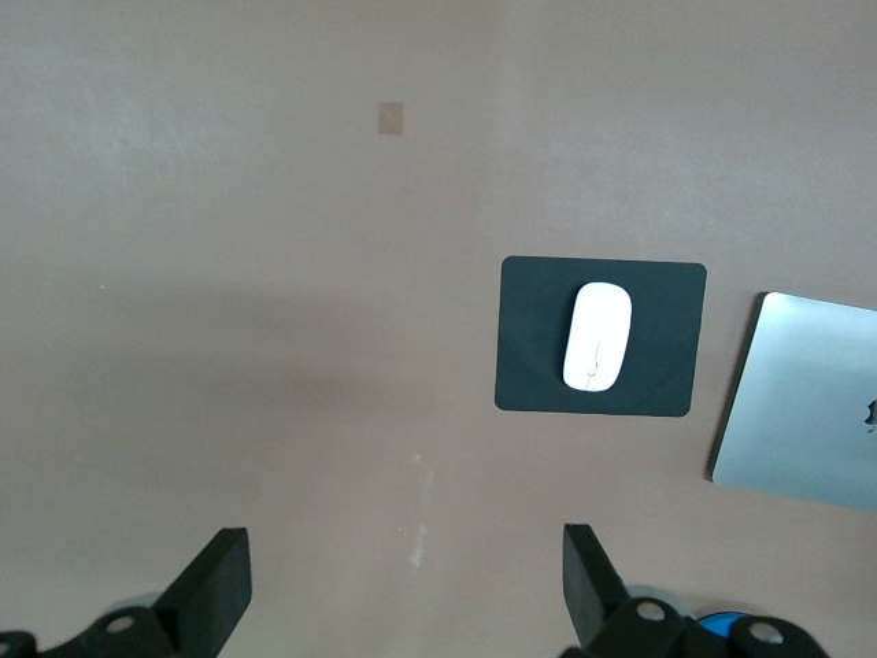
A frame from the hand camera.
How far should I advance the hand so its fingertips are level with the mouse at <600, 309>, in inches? 14.9in.
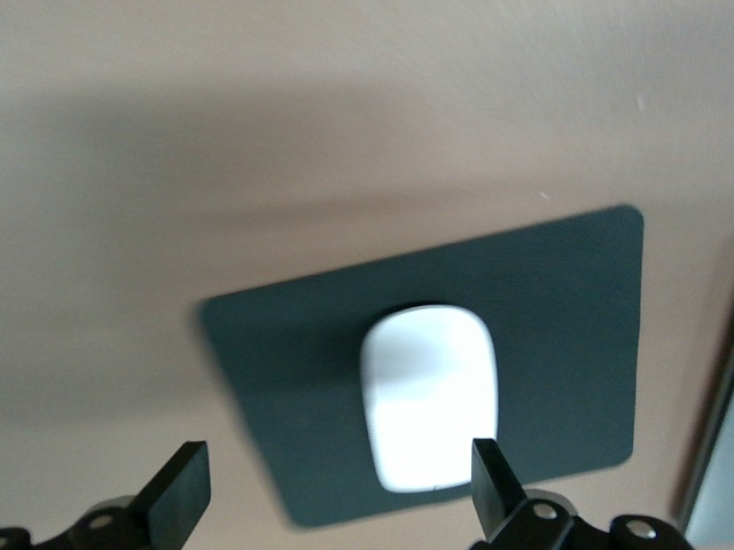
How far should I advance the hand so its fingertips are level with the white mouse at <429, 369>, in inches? 2.1in.
